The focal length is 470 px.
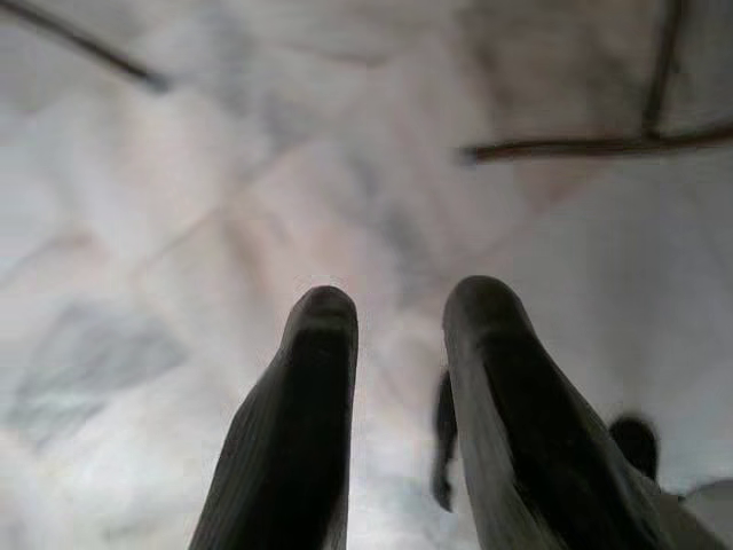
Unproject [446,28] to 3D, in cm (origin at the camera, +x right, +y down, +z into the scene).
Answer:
(12.3, -40.4, 77.0)

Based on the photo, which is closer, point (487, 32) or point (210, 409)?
point (210, 409)

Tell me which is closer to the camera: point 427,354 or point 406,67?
point 427,354

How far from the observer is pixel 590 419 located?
6.9 centimetres

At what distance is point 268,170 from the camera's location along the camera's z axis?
0.684 m

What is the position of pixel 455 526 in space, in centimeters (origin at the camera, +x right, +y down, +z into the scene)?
(11.0, 33.3, 61.5)

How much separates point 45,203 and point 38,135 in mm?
117

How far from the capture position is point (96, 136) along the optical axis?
73.4cm

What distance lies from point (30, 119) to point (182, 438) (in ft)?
1.849

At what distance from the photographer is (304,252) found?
64.6 centimetres

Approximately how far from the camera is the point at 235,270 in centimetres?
64.5

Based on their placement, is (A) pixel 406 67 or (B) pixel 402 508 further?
(A) pixel 406 67

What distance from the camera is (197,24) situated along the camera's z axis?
0.747m

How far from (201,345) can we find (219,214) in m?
0.184

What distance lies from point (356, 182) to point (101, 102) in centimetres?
43.4

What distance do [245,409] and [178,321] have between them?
61.8 cm

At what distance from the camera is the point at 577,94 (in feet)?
2.532

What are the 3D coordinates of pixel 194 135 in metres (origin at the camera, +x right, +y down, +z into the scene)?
(-0.270, -0.210, 0.712)

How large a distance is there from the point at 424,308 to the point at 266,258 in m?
0.227

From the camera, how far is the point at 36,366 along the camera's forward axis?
2.098 ft

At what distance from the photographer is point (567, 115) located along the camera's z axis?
2.508 ft
